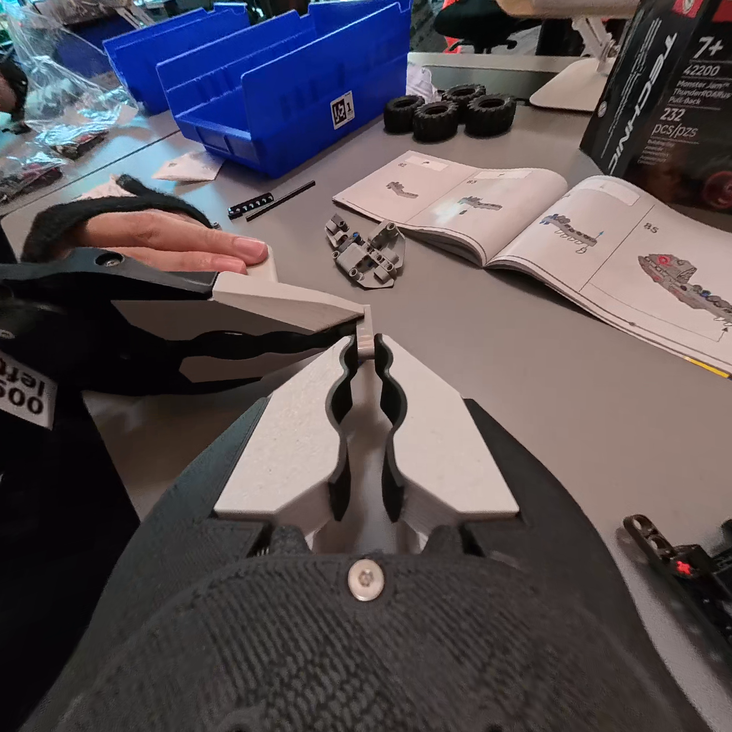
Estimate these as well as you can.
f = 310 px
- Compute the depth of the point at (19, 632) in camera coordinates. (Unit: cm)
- The depth is 12.2cm.
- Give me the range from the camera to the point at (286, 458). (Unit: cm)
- Close to 7.5cm.
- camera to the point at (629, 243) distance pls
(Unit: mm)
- I'd estimate 225mm.
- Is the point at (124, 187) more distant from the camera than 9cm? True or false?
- true
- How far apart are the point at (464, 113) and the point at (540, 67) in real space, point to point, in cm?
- Around 20.3cm.
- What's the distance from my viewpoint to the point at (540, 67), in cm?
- It's roughly 46.2cm from the lens.
